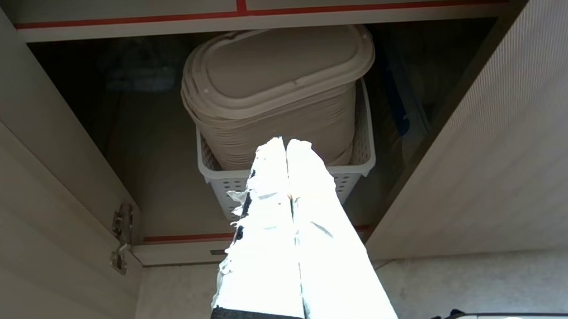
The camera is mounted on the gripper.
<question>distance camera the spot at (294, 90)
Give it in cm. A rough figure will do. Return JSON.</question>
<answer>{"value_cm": 44}</answer>
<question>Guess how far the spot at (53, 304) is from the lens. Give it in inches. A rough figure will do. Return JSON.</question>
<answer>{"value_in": 15}</answer>
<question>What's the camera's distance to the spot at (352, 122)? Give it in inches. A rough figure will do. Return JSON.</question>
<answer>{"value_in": 23}</answer>
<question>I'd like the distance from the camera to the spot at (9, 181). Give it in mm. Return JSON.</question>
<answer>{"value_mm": 311}</answer>
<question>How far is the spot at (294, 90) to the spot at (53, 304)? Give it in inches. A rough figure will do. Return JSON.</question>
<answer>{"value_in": 14}</answer>
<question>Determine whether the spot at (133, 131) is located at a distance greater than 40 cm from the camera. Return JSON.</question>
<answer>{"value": true}</answer>
